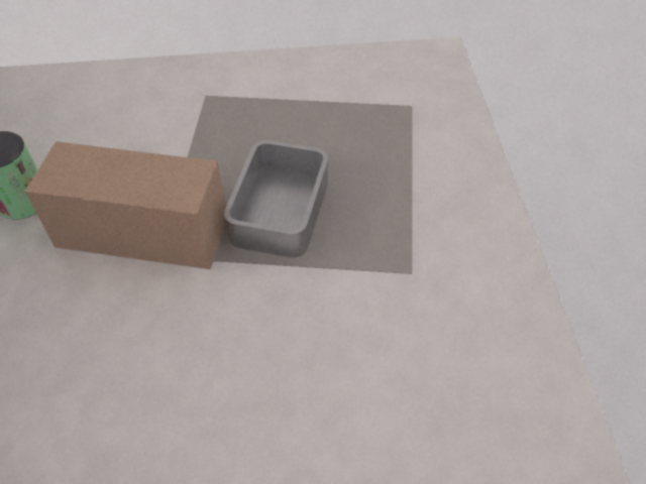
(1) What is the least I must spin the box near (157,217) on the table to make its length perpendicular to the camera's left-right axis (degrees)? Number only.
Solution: 80
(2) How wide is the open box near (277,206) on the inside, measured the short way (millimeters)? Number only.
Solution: 100
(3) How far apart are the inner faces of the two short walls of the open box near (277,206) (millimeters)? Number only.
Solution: 151
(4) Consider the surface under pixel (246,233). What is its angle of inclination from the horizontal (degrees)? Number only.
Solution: 90
